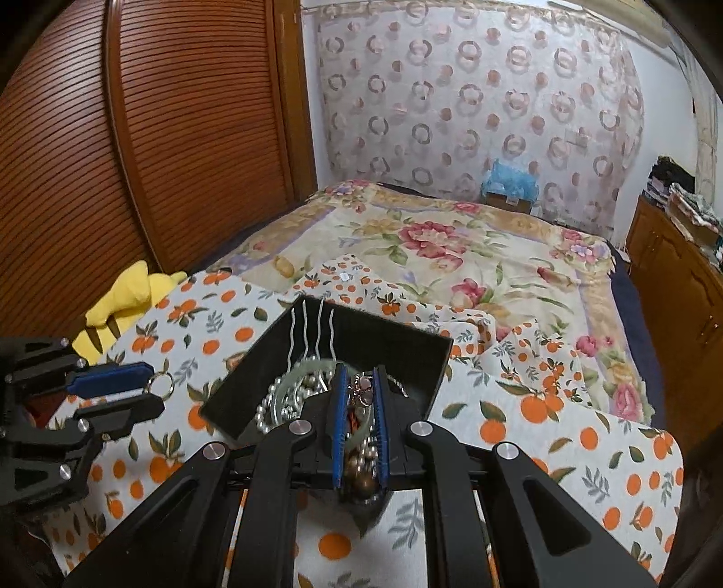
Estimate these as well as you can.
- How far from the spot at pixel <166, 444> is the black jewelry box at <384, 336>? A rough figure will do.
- Around 217mm
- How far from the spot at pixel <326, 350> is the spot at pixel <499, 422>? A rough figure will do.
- Around 152mm
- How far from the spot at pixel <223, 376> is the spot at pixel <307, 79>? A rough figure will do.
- Around 2212mm
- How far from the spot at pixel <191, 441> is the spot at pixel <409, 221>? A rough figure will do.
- Around 1062mm
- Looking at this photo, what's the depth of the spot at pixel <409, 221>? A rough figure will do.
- Around 1083mm
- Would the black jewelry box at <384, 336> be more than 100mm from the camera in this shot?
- Yes
